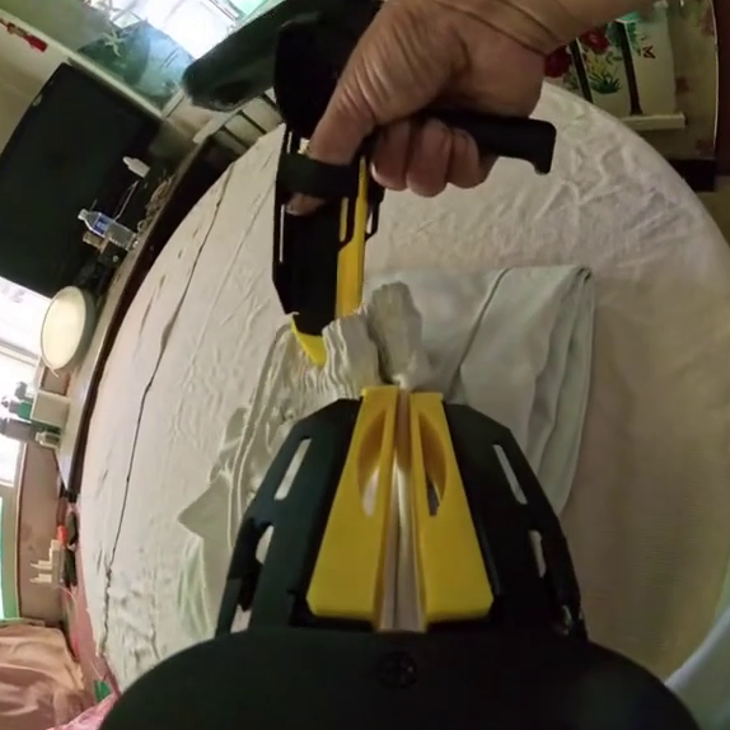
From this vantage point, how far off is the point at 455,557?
6.5cm
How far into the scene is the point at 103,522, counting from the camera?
63.7cm
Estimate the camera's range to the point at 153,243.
111.3cm
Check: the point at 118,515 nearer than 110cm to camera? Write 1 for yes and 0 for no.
1
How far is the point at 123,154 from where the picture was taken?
118.6cm
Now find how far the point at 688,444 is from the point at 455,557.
18.3cm
